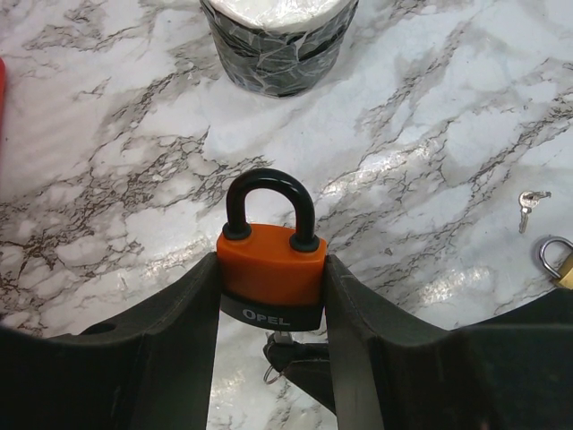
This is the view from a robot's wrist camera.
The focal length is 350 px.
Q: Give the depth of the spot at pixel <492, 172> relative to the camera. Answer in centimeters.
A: 28.4 cm
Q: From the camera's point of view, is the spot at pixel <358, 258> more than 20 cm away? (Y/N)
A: Y
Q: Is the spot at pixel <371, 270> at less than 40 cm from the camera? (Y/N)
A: Y
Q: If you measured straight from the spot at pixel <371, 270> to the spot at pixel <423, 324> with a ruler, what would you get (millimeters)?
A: 207 mm
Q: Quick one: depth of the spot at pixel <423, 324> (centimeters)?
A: 7.8 cm
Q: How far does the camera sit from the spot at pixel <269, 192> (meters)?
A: 0.281 m
